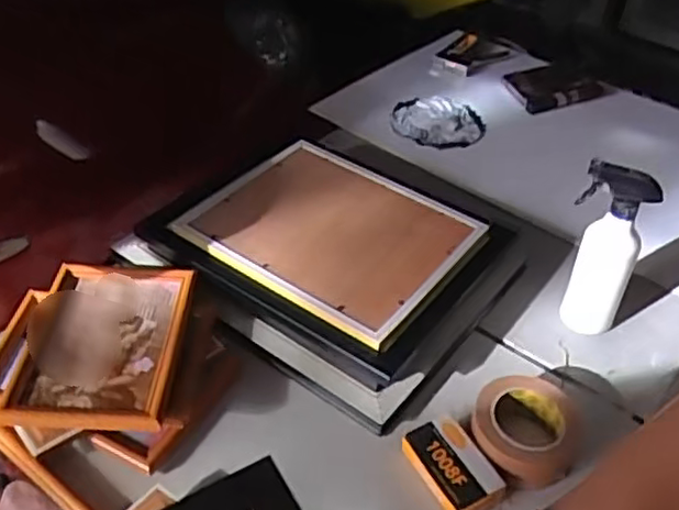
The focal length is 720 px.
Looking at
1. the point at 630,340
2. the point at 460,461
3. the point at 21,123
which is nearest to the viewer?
the point at 460,461

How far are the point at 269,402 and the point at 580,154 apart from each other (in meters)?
0.855

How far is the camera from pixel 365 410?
2.711ft

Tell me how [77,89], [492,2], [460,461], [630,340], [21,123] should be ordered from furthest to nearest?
[492,2] > [21,123] > [77,89] > [630,340] > [460,461]

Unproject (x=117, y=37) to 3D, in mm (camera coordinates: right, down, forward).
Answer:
(-361, -353, 1178)

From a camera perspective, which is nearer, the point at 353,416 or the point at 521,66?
the point at 353,416

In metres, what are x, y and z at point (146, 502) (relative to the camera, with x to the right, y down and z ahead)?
(-0.190, 0.245, 0.719)

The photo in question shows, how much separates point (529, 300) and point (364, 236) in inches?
9.49

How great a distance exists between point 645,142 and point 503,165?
33.0 centimetres

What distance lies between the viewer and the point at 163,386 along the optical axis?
776mm

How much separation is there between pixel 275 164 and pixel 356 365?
371 mm

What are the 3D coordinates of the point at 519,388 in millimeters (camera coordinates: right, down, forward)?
(204, 151, 812)

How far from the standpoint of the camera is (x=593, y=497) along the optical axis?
1.279 ft

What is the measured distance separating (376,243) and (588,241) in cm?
27.2

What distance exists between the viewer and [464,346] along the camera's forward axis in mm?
906

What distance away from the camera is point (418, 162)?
125.9 centimetres

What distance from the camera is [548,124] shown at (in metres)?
1.381

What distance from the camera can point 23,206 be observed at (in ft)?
4.351

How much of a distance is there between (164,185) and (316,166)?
470 millimetres

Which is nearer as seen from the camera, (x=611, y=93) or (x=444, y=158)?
(x=444, y=158)

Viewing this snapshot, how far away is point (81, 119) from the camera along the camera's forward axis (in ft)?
4.388

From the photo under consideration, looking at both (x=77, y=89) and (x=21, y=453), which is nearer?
(x=21, y=453)

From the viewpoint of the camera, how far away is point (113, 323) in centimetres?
83.4
